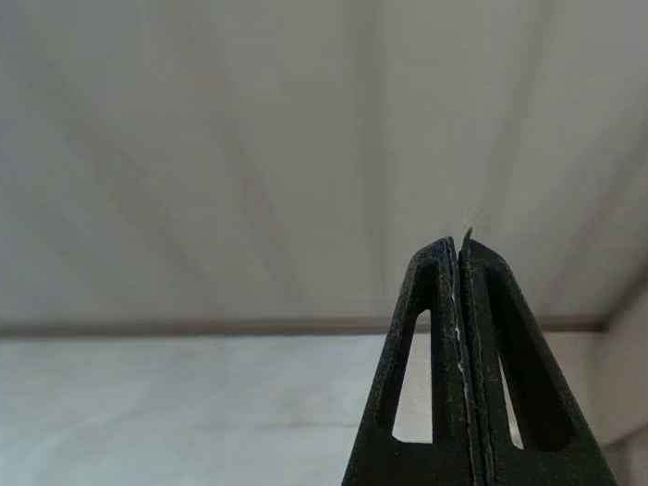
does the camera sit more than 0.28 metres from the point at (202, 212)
Yes.
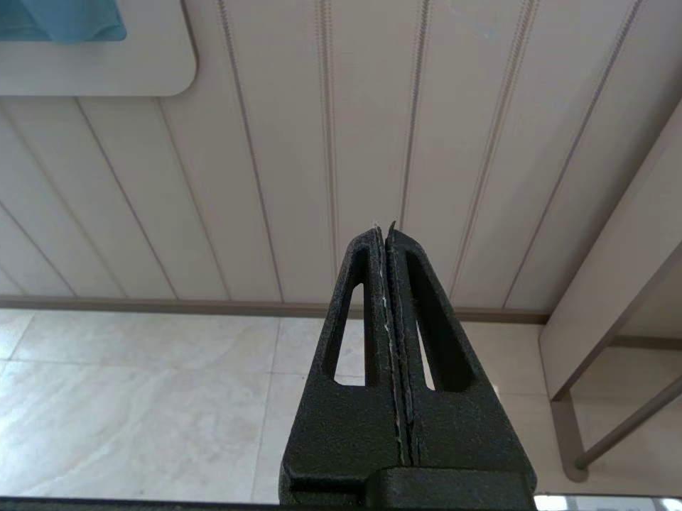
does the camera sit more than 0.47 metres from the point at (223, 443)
Yes.
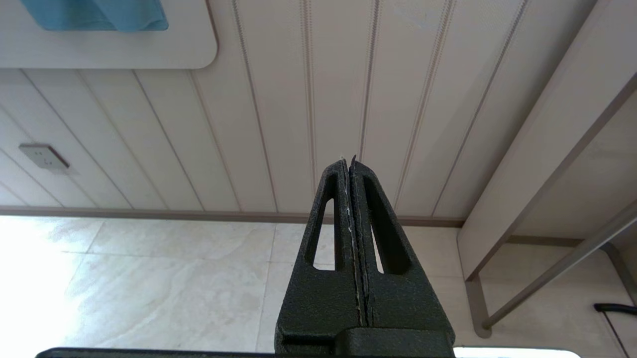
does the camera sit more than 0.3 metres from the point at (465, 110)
Yes.
